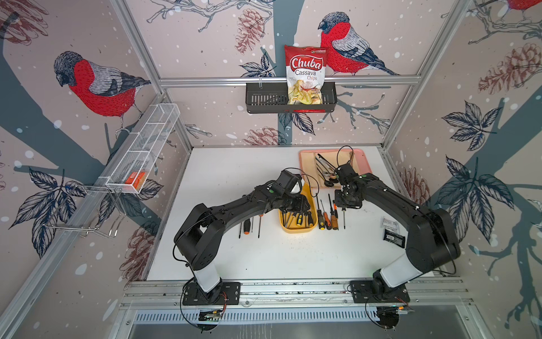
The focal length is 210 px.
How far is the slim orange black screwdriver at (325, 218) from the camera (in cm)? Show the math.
Real span ≈ 11.7 cm
Opposite edges: (321, 205), (329, 230)
Span in the image = sqrt((329 - 321)^2 + (230 - 205)^2) = 26 px
Distance = focal length * real span / span in the image = 210 * 11.7 / 26 = 94.5 cm
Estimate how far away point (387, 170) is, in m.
1.12
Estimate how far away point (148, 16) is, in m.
0.77
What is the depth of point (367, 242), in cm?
85.3
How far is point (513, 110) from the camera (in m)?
0.59
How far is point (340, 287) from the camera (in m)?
0.78
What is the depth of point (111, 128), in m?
0.71
